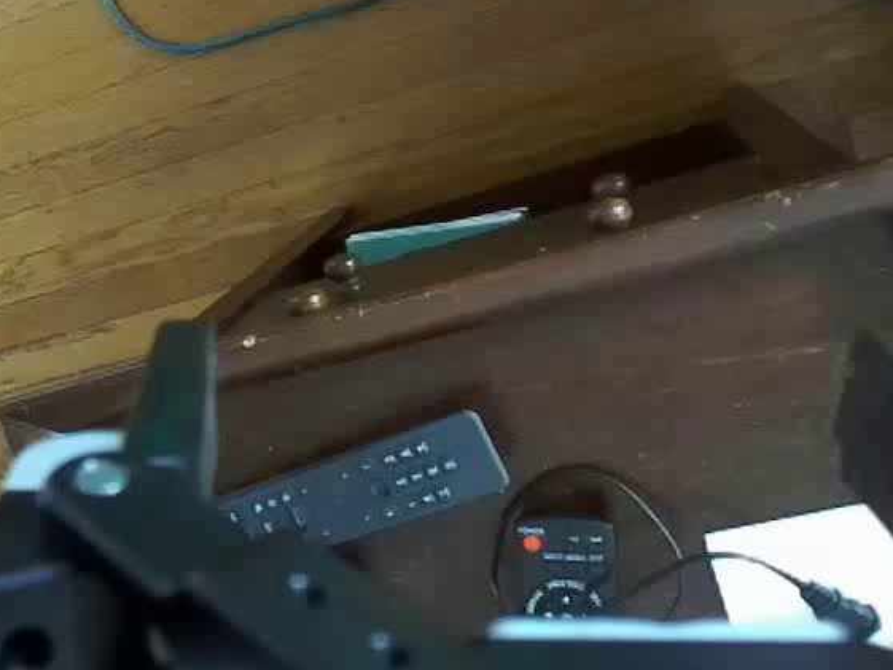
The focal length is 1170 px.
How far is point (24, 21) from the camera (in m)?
1.368
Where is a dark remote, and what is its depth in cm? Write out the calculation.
Position in the image: (411, 476)
Endpoints: (349, 452), (377, 530)
Apparent span = √((377 − 349)² + (530 − 452)²) = 83 px
Physical span ≈ 4.5 cm
Distance from the camera = focal length × physical span / apparent span = 1170 × 4.5 / 83 = 63.4 cm
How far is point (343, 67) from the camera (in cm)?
128.0
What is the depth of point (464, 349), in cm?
60.9
